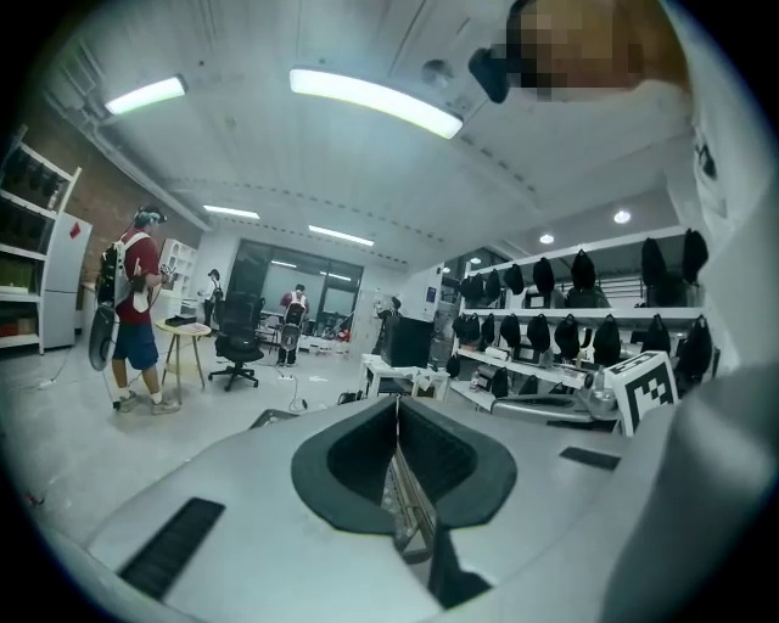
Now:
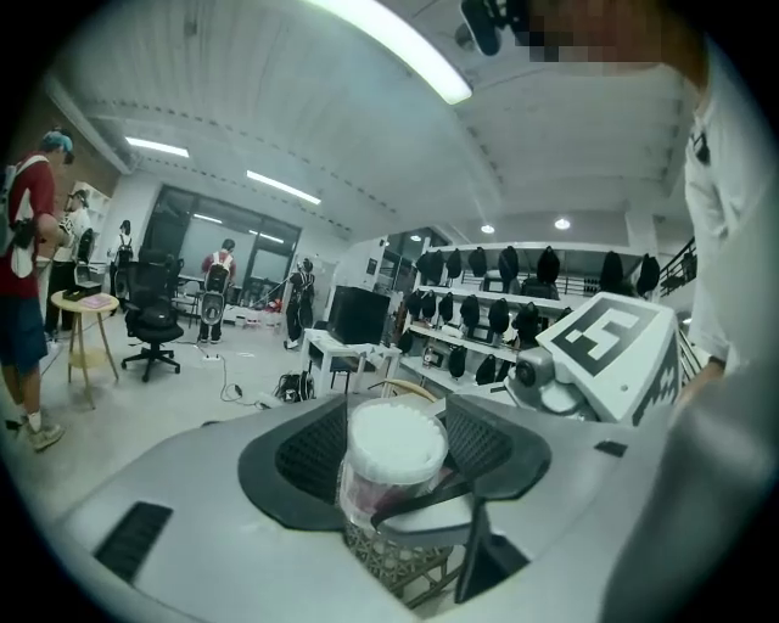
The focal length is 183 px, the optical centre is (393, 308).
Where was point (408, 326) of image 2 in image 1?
[456, 350]
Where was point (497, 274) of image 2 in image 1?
[534, 289]
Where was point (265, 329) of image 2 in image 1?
[335, 356]
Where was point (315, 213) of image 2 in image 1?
[373, 252]
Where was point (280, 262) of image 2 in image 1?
[347, 297]
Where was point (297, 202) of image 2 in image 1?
[355, 245]
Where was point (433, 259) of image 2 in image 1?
[474, 283]
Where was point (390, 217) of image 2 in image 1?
[438, 246]
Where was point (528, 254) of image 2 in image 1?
[567, 262]
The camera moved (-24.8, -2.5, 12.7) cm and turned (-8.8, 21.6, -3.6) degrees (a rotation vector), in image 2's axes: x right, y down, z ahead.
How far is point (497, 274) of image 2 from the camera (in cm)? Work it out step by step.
Same point in image 1: (534, 289)
Lens distortion: too large to triangulate
Estimated depth ≈ 140.1 cm
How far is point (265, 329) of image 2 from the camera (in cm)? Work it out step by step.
Same point in image 1: (335, 356)
Lens distortion: too large to triangulate
Estimated depth ≈ 339.2 cm
